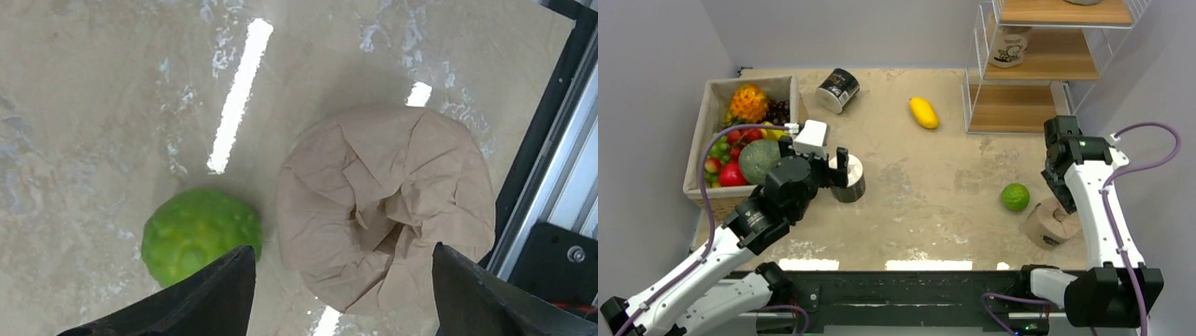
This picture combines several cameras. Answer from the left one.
**Along the approach axis, how far is the tan roll seen at column 387, row 203 ahead of the jaws? (Unit: inches) Digits only.**
2.0

**How deep is the green fruit seen at column 198, row 235 relative to the fingertips, in the gripper's pointing direction? (Unit: inches) Digits only.**
2.5

**Exercise: find the lateral displacement from the fingertips to the green fruit seen at column 198, row 235. (Unit: inches)**
3.3 to the left

**Right or left: which way to slide the gripper toward the tan roll seen at column 387, row 203?**
right

